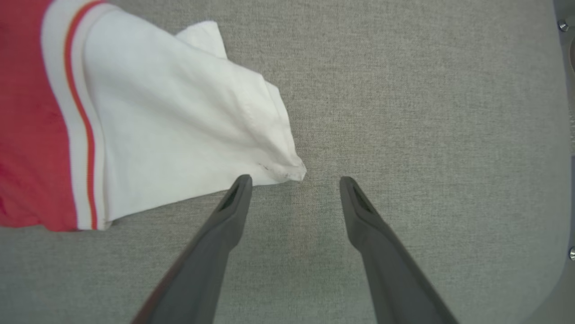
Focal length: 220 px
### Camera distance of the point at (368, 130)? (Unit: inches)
roughly 5.6 in

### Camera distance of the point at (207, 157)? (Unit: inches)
roughly 4.7 in

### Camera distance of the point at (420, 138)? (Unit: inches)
roughly 5.7 in

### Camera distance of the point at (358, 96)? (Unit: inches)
roughly 5.5 in

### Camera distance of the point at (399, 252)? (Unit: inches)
roughly 2.7 in

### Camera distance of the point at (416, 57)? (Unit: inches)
roughly 5.8 in

